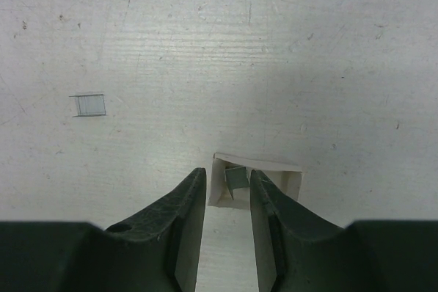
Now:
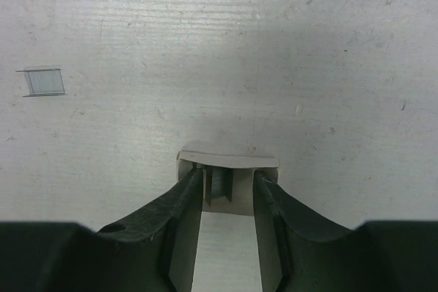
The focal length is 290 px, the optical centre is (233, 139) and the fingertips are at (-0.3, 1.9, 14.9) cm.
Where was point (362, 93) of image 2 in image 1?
[359, 114]
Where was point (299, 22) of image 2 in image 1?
[301, 54]
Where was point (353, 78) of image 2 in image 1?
[350, 100]
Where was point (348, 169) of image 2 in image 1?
[350, 183]
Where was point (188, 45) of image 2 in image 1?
[208, 74]
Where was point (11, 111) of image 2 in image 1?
[61, 129]
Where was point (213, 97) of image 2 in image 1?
[229, 118]
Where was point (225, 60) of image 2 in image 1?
[239, 86]
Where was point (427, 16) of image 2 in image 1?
[413, 48]
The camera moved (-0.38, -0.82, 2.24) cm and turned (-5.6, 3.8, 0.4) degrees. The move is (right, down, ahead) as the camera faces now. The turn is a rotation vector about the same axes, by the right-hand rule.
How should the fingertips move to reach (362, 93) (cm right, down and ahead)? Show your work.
Same point in image 1: (359, 114)
Lens distortion: small
With the camera's turn undone = (359, 114) rotated by (5.6, -3.8, -0.4) degrees = (338, 85)
Parallax in x = 338 - 362 = -24 px
Pixels from centre = 338 - 233 = 105 px
Depth = (focal length * move right - pixels from centre * move ahead) / parallax = (290 * (-0.38) - 105 * 2.24) / (-24) = (-110.2 - 235.2) / (-24) = -345.4 / (-24) = 14.4 cm
Right of the camera = (x - centre x) * depth / focal length = (362 - 233) * 14.4 / 290 = 6.4 cm
Down from the camera = (y - centre y) * depth / focal length = (93 - 139) * 14.4 / 290 = -2.3 cm
Offset = (right, down, depth) - fingertips = (6.4, -2.3, 14.4) - (-0.3, 1.9, 14.9) = (6.7, -4.2, -0.5) cm
If I closed now, would that point be between the fingertips? no
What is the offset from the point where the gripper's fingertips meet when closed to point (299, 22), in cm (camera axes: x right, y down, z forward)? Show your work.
Same point in image 1: (301, 54)
Lens distortion: small
With the camera's turn undone = (301, 54) rotated by (5.6, -3.8, -0.4) degrees = (282, 23)
Parallax in x = 282 - 299 = -17 px
Pixels from centre = 282 - 233 = 49 px
Depth = (focal length * move right - pixels from centre * move ahead) / parallax = (290 * (-0.38) - 49 * 2.24) / (-17) = (-110.2 - 109.76) / (-17) = -219.96 / (-17) = 12.9 cm
Right of the camera = (x - centre x) * depth / focal length = (299 - 233) * 12.9 / 290 = 2.9 cm
Down from the camera = (y - centre y) * depth / focal length = (22 - 139) * 12.9 / 290 = -5.2 cm
Offset = (right, down, depth) - fingertips = (2.9, -5.2, 12.9) - (-0.3, 1.9, 14.9) = (3.2, -7.1, -2.0) cm
If I closed now, would that point be between the fingertips? no
